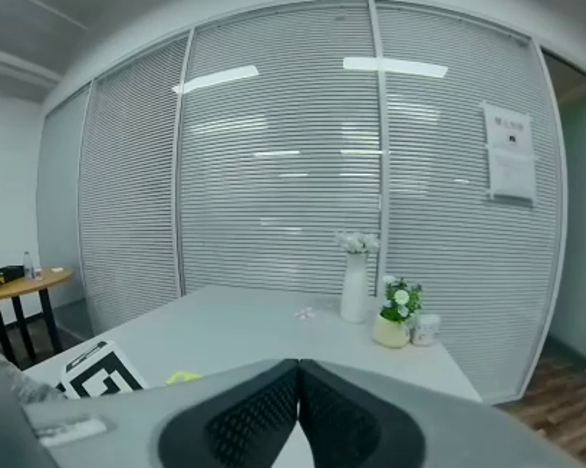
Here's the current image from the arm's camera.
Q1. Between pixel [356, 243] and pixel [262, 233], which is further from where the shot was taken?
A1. It would be pixel [262, 233].

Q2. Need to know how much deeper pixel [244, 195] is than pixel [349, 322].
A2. Close to 41.2 centimetres.

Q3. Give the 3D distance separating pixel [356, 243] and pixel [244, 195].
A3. ~67.2 centimetres

